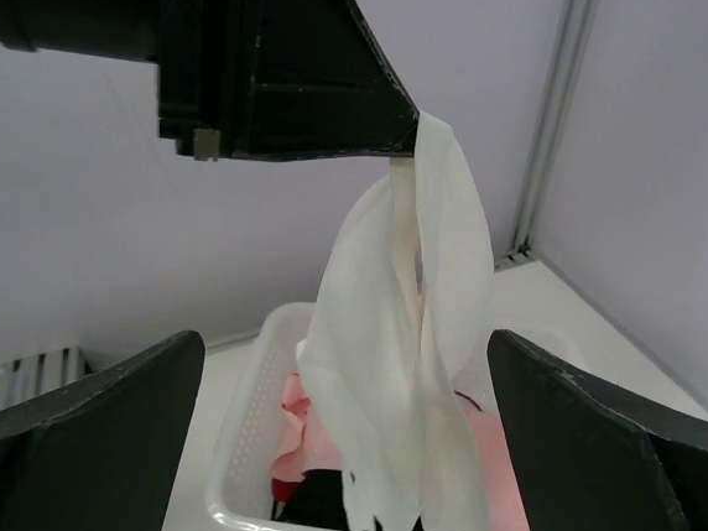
Farther one, point (301, 254) or point (317, 124)? Answer in a sentence.

The farther one is point (301, 254).

camera to point (453, 204) distance pls
Answer in a sentence.

It's 19.6 cm away.

What's the distance to point (374, 6) from the camera position? Answer in a sentence.

It's 55.3 cm away.

At what distance from the camera does point (677, 286) appear? Answer in a sentence.

It's 60.7 cm away.

